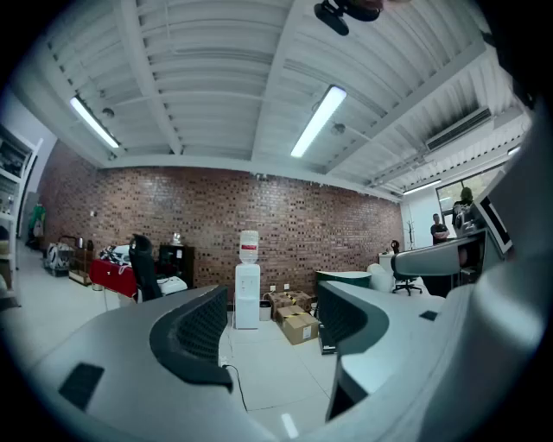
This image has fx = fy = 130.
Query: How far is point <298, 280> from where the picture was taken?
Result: 224 cm.
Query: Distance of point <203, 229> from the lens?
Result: Estimated at 195 cm.
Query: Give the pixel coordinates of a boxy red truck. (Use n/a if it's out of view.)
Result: n/a
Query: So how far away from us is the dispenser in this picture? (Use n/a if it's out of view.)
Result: Looks like 148 cm.
